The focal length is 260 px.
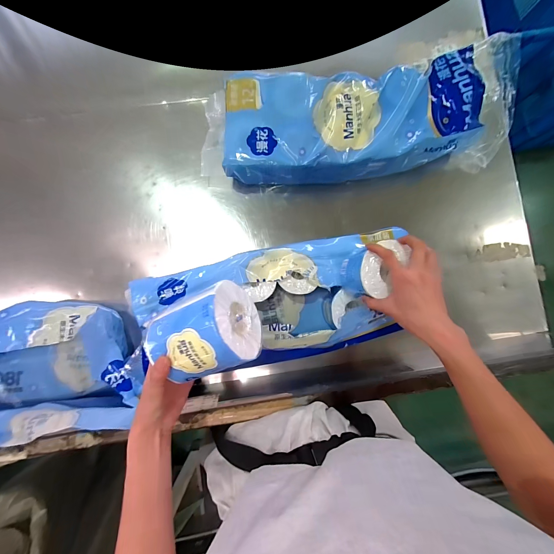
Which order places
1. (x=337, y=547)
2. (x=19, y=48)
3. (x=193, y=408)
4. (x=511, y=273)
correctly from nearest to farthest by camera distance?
(x=337, y=547) → (x=193, y=408) → (x=511, y=273) → (x=19, y=48)

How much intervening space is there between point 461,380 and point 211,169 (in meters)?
0.644

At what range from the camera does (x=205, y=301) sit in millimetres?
295

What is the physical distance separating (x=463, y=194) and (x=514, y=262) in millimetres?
206

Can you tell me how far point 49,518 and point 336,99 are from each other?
1.213 meters

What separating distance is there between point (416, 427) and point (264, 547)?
4.421ft

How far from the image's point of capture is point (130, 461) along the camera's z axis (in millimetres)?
319

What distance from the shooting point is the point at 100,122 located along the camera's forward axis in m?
1.364

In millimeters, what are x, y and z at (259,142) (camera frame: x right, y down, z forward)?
(-36, -286, 552)

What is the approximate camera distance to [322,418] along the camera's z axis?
16.69 inches

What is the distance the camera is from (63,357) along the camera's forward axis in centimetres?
59.9

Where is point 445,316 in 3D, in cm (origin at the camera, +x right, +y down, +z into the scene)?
(23.3, 5.5, 36.0)

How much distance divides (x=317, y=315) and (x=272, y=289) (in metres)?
0.168

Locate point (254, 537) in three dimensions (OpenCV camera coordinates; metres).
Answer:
(-0.018, 0.207, 0.207)

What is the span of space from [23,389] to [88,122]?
133.7cm

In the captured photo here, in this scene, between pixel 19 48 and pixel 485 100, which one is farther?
pixel 19 48

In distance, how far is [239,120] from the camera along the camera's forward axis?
0.556m

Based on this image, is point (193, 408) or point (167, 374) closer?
point (167, 374)

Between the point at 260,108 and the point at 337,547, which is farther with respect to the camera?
the point at 260,108

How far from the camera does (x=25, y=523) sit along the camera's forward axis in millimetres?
664

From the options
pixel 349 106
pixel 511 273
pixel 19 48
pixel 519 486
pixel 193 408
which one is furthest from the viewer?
pixel 19 48

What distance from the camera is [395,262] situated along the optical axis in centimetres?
38.7

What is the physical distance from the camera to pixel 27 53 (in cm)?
108.6
